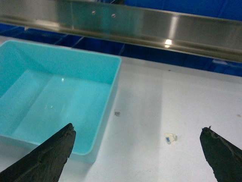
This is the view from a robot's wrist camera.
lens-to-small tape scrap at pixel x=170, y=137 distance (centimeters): 35.0
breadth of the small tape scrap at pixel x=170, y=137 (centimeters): 2.7
